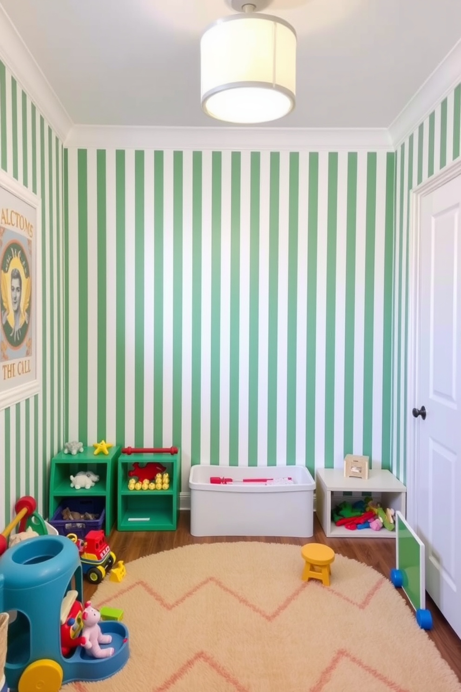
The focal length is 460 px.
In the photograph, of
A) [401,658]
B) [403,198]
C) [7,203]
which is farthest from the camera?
[403,198]

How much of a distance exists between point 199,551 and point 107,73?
8.64 ft

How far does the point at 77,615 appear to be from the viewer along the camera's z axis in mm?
1779

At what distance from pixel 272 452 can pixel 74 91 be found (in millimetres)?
2533

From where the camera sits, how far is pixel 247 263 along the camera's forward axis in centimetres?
317

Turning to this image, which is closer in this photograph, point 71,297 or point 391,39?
point 391,39

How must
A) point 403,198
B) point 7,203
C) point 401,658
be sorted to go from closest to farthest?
point 401,658
point 7,203
point 403,198

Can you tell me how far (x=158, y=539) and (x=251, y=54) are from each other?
8.39ft

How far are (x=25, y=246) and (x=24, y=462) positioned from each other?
3.77 ft

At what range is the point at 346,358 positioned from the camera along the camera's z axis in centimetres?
320

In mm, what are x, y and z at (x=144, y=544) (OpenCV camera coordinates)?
(-512, 1177, 2760)

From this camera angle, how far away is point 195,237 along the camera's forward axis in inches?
124

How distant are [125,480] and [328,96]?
267 centimetres

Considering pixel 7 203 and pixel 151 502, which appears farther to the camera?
pixel 151 502

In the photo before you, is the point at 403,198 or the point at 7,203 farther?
the point at 403,198

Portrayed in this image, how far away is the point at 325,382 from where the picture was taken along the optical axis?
321cm

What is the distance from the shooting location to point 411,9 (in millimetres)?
1888

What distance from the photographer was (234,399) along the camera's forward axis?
3.21 meters

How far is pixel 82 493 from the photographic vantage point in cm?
285

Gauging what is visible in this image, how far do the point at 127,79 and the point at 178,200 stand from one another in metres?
0.83

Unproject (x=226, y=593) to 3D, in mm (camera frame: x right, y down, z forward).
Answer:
(-21, 1198, 2254)

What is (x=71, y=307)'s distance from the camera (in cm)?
315

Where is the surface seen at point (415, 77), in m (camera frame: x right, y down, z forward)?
(0.96, -1.39, 2.41)
